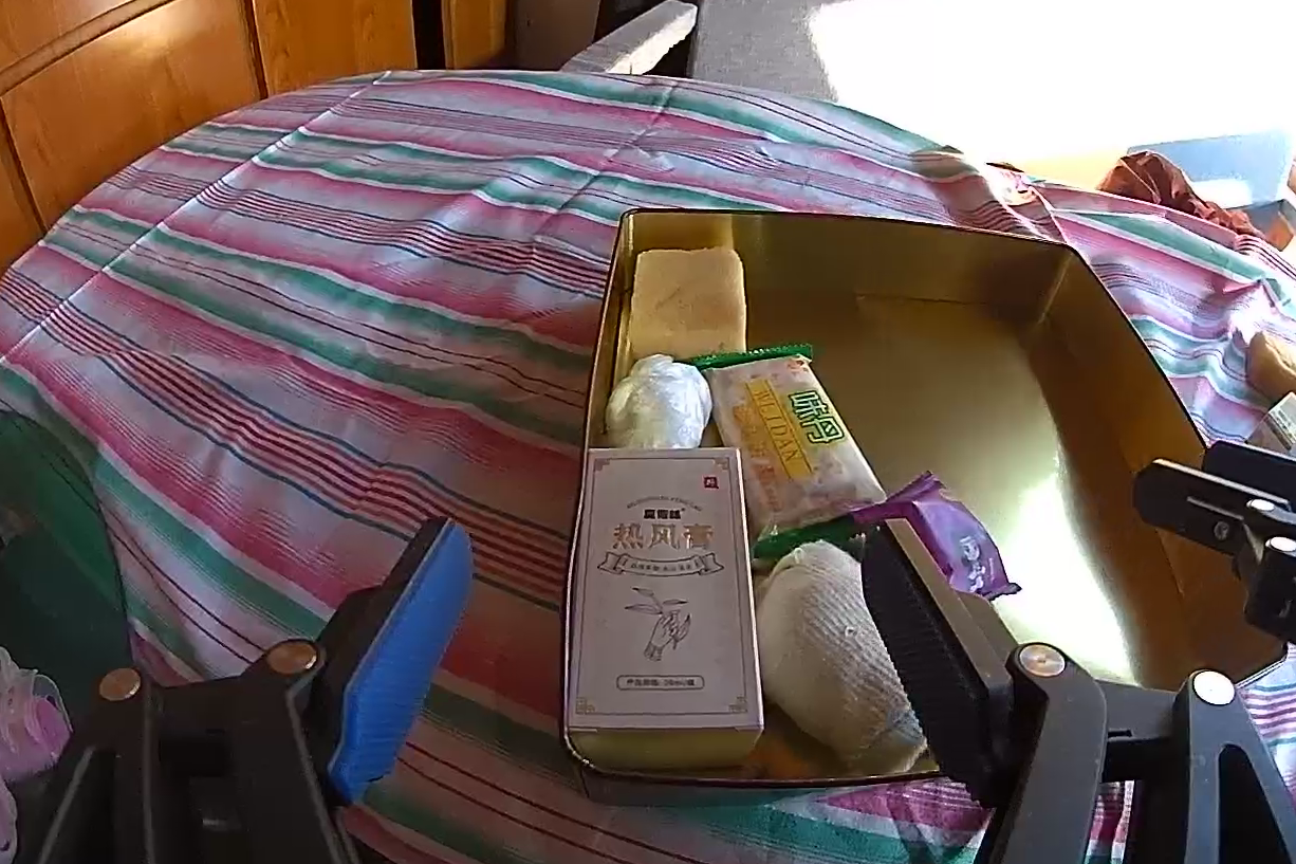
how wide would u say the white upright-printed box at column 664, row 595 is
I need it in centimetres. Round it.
~5 centimetres.
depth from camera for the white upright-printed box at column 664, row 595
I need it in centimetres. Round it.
~18 centimetres.
